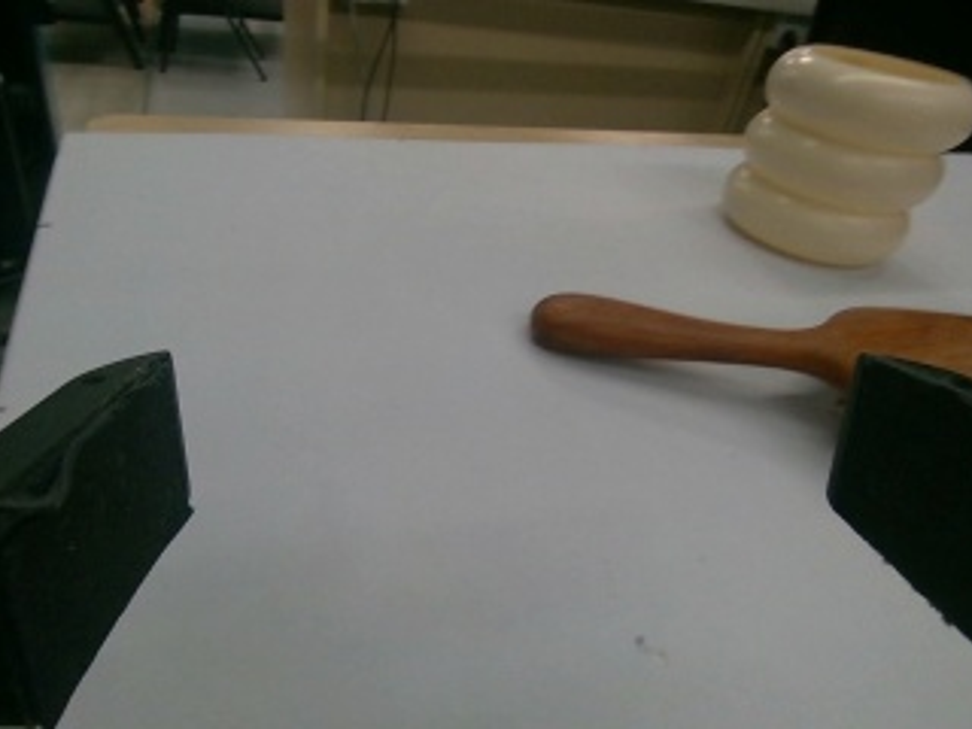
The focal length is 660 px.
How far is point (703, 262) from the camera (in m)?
0.356
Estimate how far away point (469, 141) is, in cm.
46.8
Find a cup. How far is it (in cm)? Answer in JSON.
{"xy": [852, 156], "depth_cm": 34.0}
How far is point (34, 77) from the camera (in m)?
1.280
